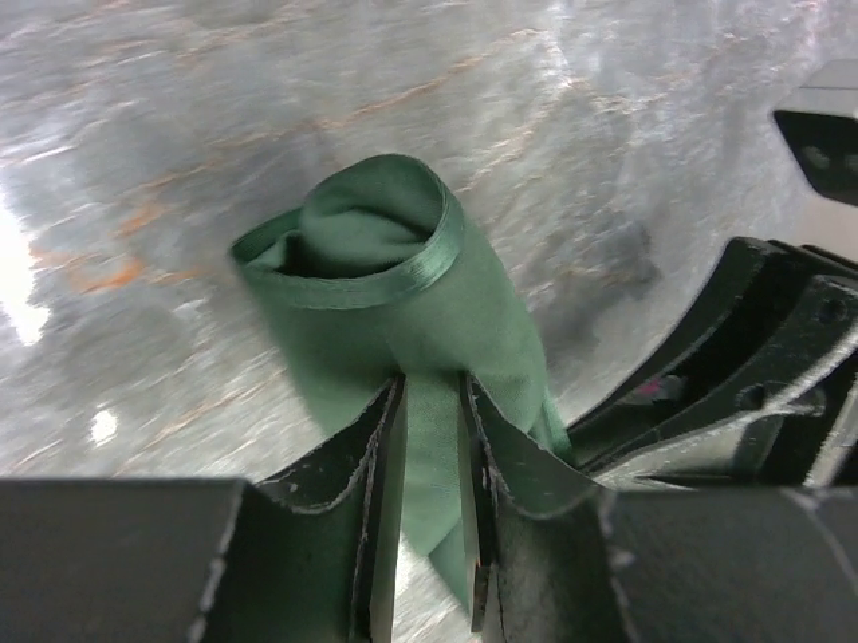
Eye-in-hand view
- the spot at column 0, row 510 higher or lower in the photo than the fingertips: Lower.
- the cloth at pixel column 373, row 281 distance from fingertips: 36 millimeters.
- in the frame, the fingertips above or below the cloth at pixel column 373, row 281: Below.
